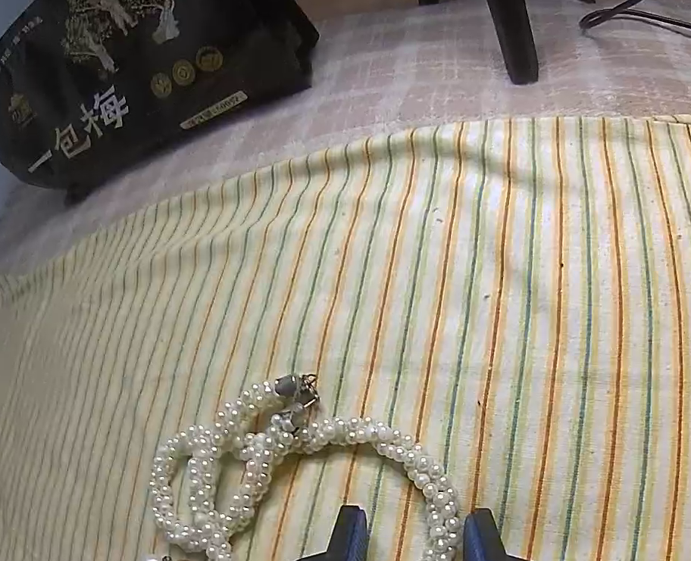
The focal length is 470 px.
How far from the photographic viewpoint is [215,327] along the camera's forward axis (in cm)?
17.8

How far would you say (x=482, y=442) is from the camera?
114 millimetres

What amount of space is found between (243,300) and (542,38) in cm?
20.2

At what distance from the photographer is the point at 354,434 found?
5.05 inches

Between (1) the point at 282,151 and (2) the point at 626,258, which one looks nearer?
(2) the point at 626,258

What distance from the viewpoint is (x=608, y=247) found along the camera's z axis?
0.423 feet

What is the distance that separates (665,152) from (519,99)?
0.227ft

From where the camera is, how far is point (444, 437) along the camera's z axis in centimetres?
11.9

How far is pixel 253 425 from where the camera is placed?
0.143m

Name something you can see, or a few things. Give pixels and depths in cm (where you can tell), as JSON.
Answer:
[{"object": "black printed bag", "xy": [139, 46], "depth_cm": 23.4}, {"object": "twisted pearl necklace", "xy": [298, 500]}]

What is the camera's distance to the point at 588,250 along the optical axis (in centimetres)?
13.1

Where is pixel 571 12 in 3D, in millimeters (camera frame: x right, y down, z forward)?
(122, -170, 222)

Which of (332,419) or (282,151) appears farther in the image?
(282,151)

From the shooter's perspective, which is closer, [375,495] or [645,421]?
[645,421]

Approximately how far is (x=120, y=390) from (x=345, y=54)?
0.223 meters

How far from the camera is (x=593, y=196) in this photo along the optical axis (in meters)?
0.141

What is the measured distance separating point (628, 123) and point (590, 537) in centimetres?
15.4

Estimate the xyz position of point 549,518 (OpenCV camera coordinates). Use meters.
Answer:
(0.050, 0.057, 0.096)
